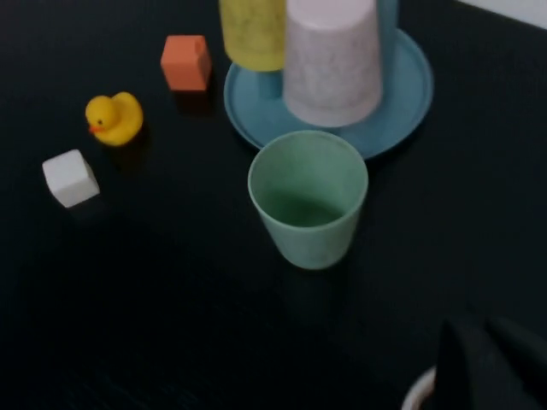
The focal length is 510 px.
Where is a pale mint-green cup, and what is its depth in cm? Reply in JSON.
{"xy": [299, 213], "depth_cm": 41.8}
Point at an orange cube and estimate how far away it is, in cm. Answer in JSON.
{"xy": [186, 66], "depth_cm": 49.1}
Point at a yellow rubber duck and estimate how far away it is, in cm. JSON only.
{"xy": [114, 119], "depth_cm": 46.9}
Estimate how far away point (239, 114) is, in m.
0.483
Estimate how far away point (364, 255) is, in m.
0.400
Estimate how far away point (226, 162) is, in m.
0.461
